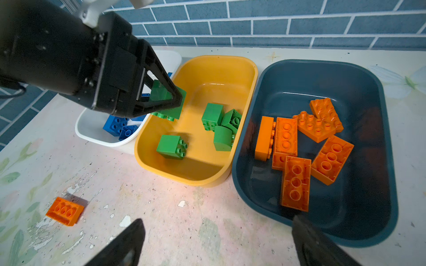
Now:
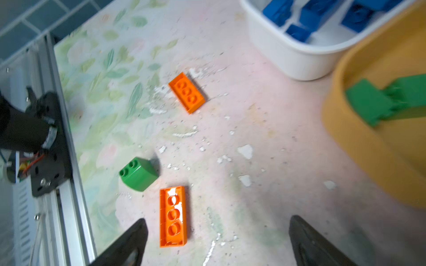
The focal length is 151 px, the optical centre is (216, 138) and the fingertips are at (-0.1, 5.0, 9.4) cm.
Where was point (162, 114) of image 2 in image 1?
[48, 243]
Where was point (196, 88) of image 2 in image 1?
[75, 201]
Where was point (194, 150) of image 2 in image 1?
[84, 252]
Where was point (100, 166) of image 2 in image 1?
out of view
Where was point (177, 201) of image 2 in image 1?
out of view
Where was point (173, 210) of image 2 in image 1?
out of view
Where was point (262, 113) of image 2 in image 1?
[129, 186]
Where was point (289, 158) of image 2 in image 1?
[155, 205]
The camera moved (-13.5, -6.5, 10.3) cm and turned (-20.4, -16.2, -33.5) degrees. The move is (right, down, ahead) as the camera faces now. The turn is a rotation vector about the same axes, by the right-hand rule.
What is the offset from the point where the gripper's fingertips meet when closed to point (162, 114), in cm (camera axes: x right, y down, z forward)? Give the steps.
Match in image 1: (48, 243)
Lens distortion: small
With the camera's turn undone = (48, 243) rotated by (20.4, 16.2, 33.5) degrees = (119, 99)
Parallax in x = 119 - 162 = -43 px
Pixels from centre = 119 - 216 = -97 px
Depth = (focal length * move right - pixels from centre * move ahead) / parallax = (151 * (-13.5) - (-97) * 10.3) / (-43) = (-2038.5 - (-999.1)) / (-43) = -1039.4 / (-43) = 24.2 cm
Right of the camera ~ -8.7 cm
Down from the camera ~ -3.7 cm
Offset = (right, down, depth) - fingertips = (-8.7, -3.7, 24.2) - (-0.1, 5.0, 9.4) = (-8.6, -8.7, 14.8) cm
Between the fingers? no
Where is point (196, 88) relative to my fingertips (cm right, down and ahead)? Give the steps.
Match in image 1: (75, 201)
Lens distortion: small
With the camera's turn undone = (75, 201) rotated by (20.4, 16.2, 33.5) degrees = (143, 80)
Parallax in x = 143 - 196 = -53 px
Pixels from centre = 143 - 216 = -73 px
Depth = (focal length * move right - pixels from centre * move ahead) / parallax = (151 * (-13.5) - (-73) * 10.3) / (-53) = (-2038.5 - (-751.9)) / (-53) = -1286.6 / (-53) = 24.3 cm
Right of the camera ~ -3.2 cm
Down from the camera ~ -7.6 cm
Offset = (right, down, depth) - fingertips = (-3.2, -7.6, 24.3) - (-0.1, 5.0, 9.4) = (-3.1, -12.6, 14.9) cm
Between the fingers? no
